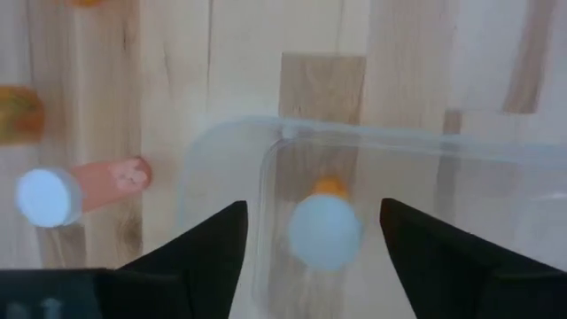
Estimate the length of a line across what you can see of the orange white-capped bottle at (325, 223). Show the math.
Actual span ≈ 2.5 cm
Endpoints: (289, 223), (361, 223)
Span in the image = 361 − 289 = 72 px
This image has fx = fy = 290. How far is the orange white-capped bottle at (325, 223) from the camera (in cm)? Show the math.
Distance = focal length × actual span / span in the image = 290 × 2.5 / 72 = 10.1 cm
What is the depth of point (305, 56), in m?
0.155
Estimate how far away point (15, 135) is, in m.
0.176
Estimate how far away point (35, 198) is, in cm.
12.4
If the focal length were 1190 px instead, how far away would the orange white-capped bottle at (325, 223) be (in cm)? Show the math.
Distance = focal length × actual span / span in the image = 1190 × 2.5 / 72 = 41.3 cm
